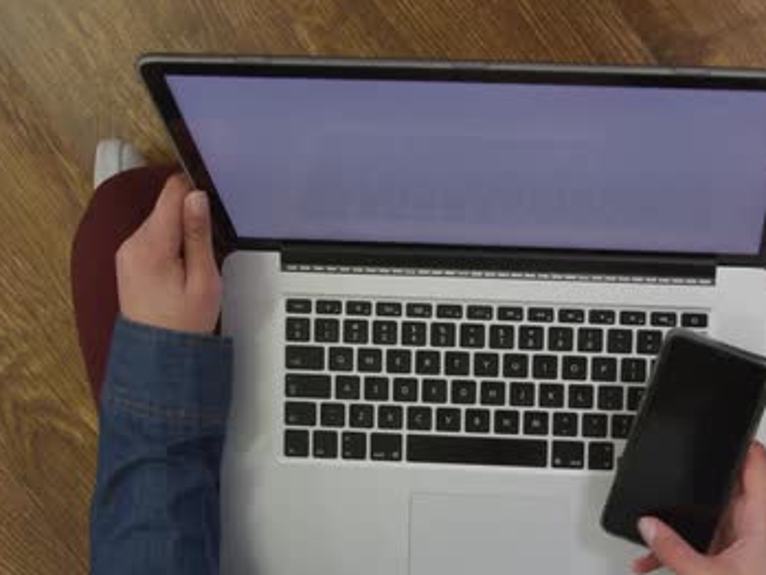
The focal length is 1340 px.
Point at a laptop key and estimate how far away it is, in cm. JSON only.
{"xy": [477, 451], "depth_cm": 86.1}
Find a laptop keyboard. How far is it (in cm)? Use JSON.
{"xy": [468, 380], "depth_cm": 85.6}
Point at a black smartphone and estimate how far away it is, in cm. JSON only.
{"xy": [690, 437], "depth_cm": 81.6}
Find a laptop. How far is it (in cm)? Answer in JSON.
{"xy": [468, 319], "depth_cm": 84.9}
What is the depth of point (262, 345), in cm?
86.1
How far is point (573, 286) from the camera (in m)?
0.843
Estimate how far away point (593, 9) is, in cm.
109.8
